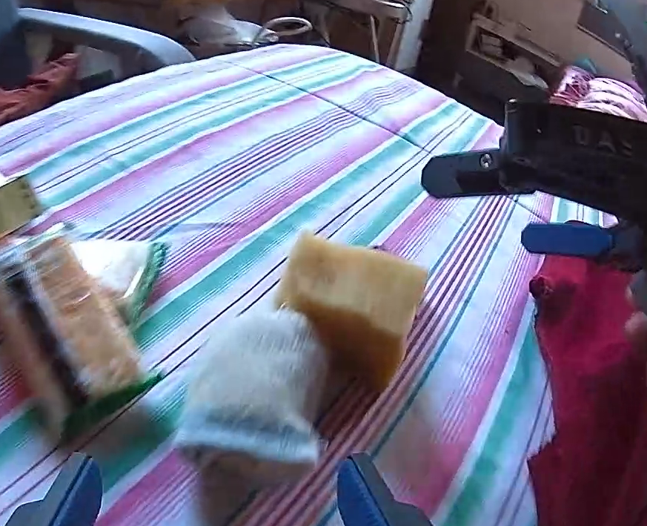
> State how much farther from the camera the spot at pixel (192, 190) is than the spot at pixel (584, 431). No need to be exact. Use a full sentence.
The front-to-back separation from the spot at pixel (584, 431) back to the spot at pixel (192, 190) is 10 cm.
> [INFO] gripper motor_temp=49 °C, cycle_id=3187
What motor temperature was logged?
The logged motor temperature was 49 °C.
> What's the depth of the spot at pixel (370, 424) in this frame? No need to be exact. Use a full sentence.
The distance from the camera to the spot at pixel (370, 424) is 21 cm.
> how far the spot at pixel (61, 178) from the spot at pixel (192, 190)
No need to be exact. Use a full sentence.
Going straight from the spot at pixel (61, 178) to the spot at pixel (192, 190) covers 10 cm.
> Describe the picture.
A striped cloth covers a table holding a tan block, a whitish pouch and some plastic-wrapped packets, with gripper parts at the edges and a cluttered room behind.
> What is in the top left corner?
It is part of a chair with a dark armrest.
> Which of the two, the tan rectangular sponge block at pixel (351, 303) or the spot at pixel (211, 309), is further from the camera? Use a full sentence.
Of the tan rectangular sponge block at pixel (351, 303) and the spot at pixel (211, 309), the camera is farther from the spot at pixel (211, 309).
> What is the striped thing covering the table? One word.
Tablecloth
